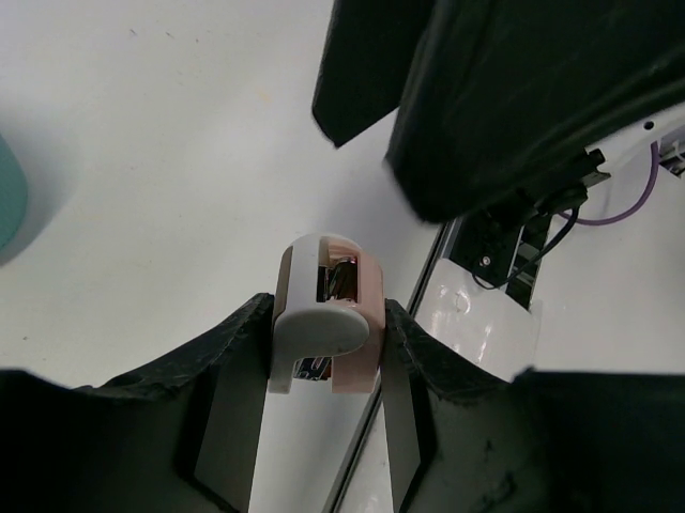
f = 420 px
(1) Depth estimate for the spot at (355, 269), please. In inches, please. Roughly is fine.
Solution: 5
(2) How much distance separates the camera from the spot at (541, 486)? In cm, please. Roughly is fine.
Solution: 3
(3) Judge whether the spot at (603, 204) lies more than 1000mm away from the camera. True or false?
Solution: false
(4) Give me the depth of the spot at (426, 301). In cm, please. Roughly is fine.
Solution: 44
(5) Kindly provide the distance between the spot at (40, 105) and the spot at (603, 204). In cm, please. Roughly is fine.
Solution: 68
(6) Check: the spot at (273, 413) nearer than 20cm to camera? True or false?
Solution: false
